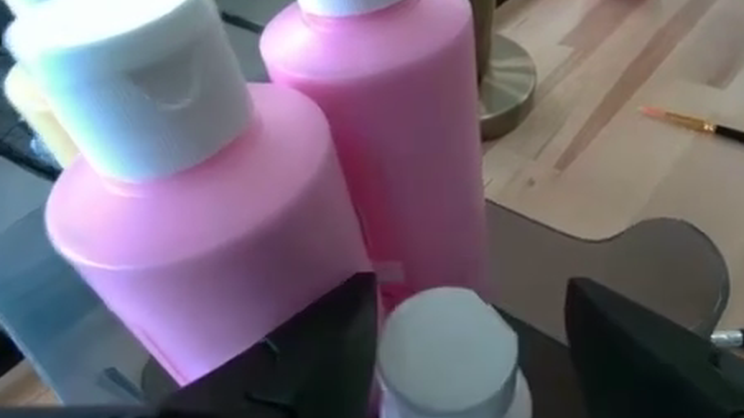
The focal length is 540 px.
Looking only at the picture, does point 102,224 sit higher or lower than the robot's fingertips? higher
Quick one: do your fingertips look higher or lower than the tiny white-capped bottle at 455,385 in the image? higher
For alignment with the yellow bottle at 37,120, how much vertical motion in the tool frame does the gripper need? 3.5cm up
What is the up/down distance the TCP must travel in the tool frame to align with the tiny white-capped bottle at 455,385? 0.2cm down
